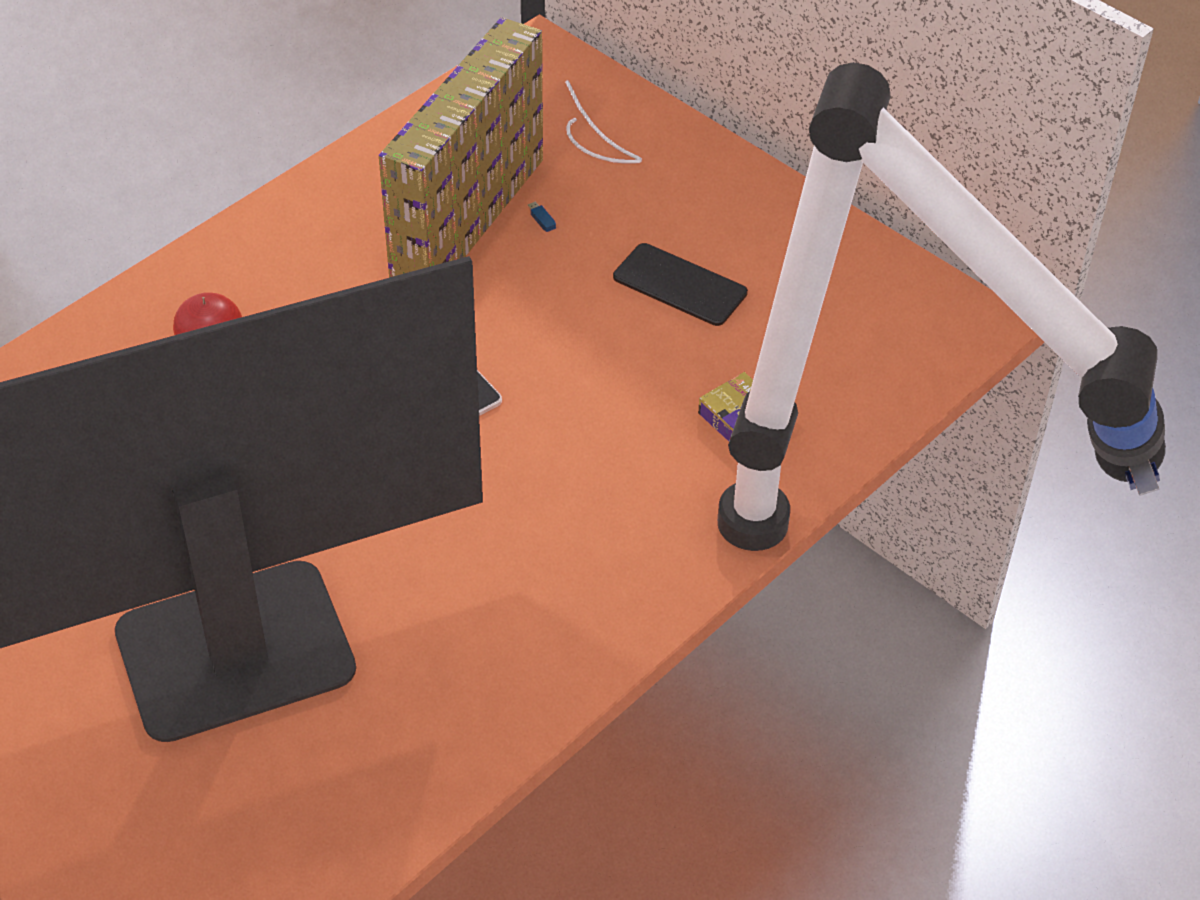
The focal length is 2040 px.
[request] camera distance: point [147, 636] less than the phone at pixel [680, 284]?
[reply] Yes.
[request] What is the depth value of point [791, 464]?
[reply] Roughly 2.28 m.
[request] I want the depth gap: how far behind point [631, 597] is point [330, 200]?
[reply] Around 0.40 m deeper.
[request] How far is the plug at pixel [542, 217] from where the picture was taken?
[reply] 2.53 m or so.
[request] What's the camera depth reading for the box at pixel [464, 151]?
[reply] 2.38 m or so.
[request] How far is point [989, 814] from where the picture was taken?
[reply] Close to 2.71 m.
[request] Estimate how far from the lens point [499, 94] is.
[reply] The depth is 2.41 m.
[request] How far is point [47, 230] from me, looking through this camera?
[reply] Depth: 3.42 m.
